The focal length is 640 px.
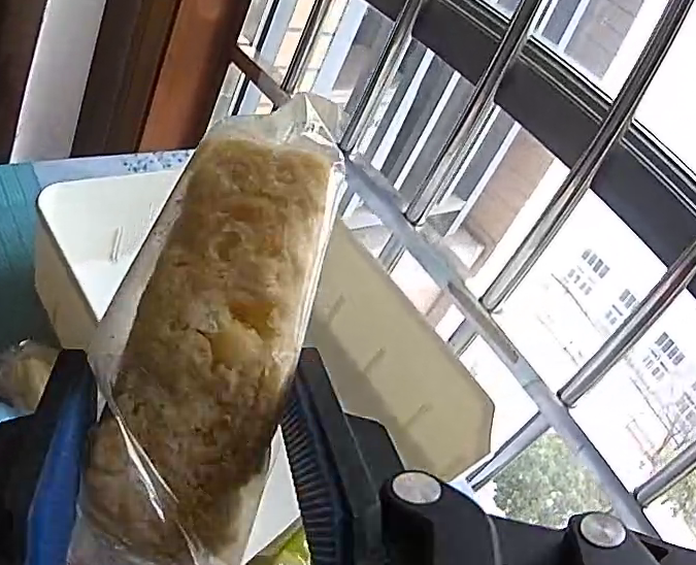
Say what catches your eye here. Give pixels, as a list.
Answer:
- clear-wrapped puffed snack bar (225, 335)

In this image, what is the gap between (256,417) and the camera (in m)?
0.110

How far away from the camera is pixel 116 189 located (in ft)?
1.488

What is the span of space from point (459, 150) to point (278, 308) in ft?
1.629

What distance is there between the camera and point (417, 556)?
0.251 ft

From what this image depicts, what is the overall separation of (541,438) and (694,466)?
15.4 centimetres

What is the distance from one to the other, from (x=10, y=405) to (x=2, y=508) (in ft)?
1.039

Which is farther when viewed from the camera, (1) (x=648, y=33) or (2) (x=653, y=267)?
(2) (x=653, y=267)

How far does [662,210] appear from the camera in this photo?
0.464m

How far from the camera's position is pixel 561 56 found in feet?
1.660

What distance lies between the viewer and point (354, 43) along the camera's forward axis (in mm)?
670

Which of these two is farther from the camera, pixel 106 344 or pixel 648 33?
pixel 648 33

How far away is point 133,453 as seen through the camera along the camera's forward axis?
4.07 inches

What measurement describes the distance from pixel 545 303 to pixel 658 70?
0.221 m

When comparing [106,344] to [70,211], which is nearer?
[106,344]

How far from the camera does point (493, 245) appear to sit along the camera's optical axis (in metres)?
0.590

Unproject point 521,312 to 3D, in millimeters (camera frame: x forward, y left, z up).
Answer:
(573, -161, -30)

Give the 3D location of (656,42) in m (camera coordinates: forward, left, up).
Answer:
(0.425, -0.249, 0.169)
